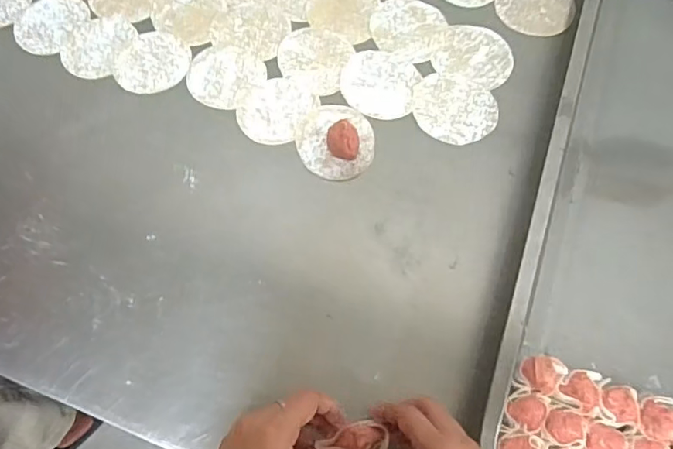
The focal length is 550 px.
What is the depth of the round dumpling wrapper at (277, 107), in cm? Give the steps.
Edges: (237, 104), (319, 104)
True size ≈ 8.3 cm
Size in pixels = 319 - 237 = 82 px
Distance from the camera = focal length × true size / size in pixels = 550 × 8.3 / 82 = 55.7 cm
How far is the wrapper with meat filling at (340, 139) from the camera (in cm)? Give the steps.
Edges: (294, 141), (375, 141)
True size ≈ 7.8 cm
Size in pixels = 375 - 294 = 81 px
Distance from the camera = focal length × true size / size in pixels = 550 × 7.8 / 81 = 53.0 cm
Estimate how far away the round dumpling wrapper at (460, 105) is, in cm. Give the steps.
Edges: (411, 109), (499, 110)
True size ≈ 8.6 cm
Size in pixels = √((499 - 411)² + (110 - 109)²) = 88 px
Distance from the camera = focal length × true size / size in pixels = 550 × 8.6 / 88 = 53.8 cm
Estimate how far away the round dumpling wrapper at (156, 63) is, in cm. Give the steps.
Edges: (114, 61), (190, 61)
True size ≈ 8.1 cm
Size in pixels = 190 - 114 = 76 px
Distance from the camera = focal length × true size / size in pixels = 550 × 8.1 / 76 = 58.6 cm
